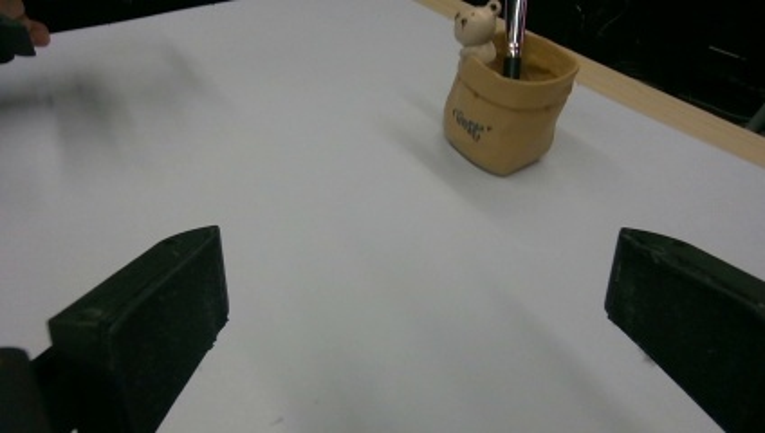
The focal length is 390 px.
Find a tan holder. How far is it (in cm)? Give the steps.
Location: (500, 110)
Opposite edges: (482, 168), (531, 34)
Apparent size = sqrt((531 - 482)^2 + (168 - 34)^2) = 143 px
Physical size: about 10.2 cm
Depth = focal length * physical size / apparent size = 390 * 10.2 / 143 = 27.8 cm
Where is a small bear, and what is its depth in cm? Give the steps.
Location: (477, 18)
Opposite edges: (454, 28), (494, 31)
Apparent size = sqrt((494 - 454)^2 + (31 - 28)^2) = 40 px
Physical size: about 2.5 cm
Depth = focal length * physical size / apparent size = 390 * 2.5 / 40 = 24.4 cm
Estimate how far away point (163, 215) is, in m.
0.267
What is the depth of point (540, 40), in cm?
27.7
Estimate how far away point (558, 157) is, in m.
0.310
